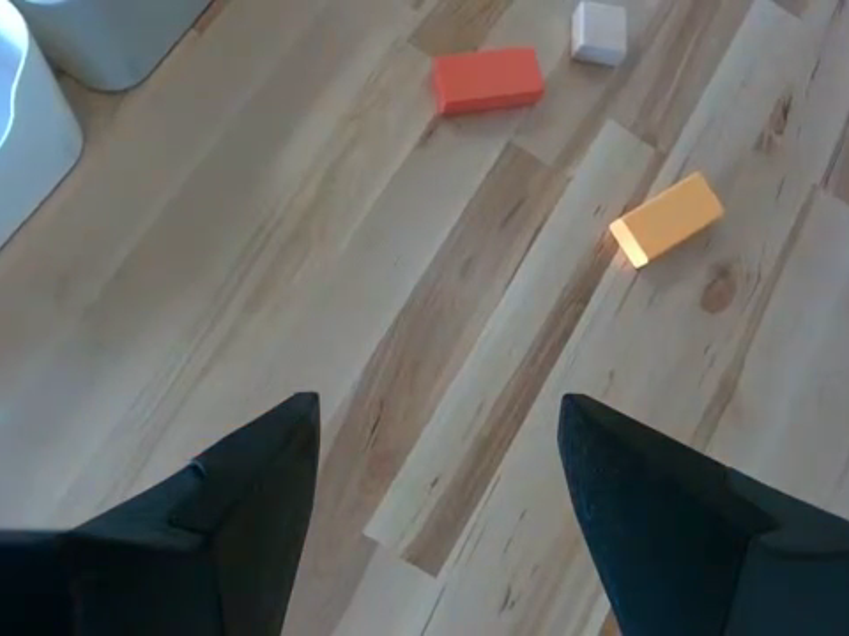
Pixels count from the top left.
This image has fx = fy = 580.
(1) what's the camera-frame offset from the orange-yellow block at [662, 223] to the orange bar at [489, 80] (left/right, up/down, forward/back)?
Solution: 9.7 centimetres to the left / 8.1 centimetres up / 0.2 centimetres forward
(2) Is the orange bar broader than 5 centimetres?
Solution: No
(3) What camera-frame translation would place the orange bar at [489, 80] exactly where the small pale cube at [607, 52] is (left/right, up/down, forward/back)?
Solution: 7.4 centimetres to the right / 2.5 centimetres up / 1.8 centimetres forward
(4) Does the orange-yellow block at [662, 223] measure over 1 centimetre across?
Solution: Yes
